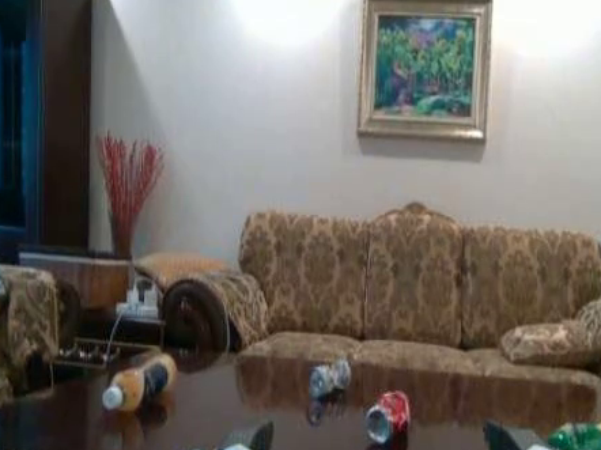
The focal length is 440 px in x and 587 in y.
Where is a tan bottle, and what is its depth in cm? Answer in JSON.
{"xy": [132, 388], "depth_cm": 88.7}
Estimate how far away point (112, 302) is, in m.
2.230
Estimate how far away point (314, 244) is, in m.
2.531
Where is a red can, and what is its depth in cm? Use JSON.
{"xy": [386, 419], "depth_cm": 83.0}
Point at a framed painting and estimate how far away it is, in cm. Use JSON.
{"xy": [426, 42], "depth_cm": 272.5}
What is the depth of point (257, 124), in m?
2.844
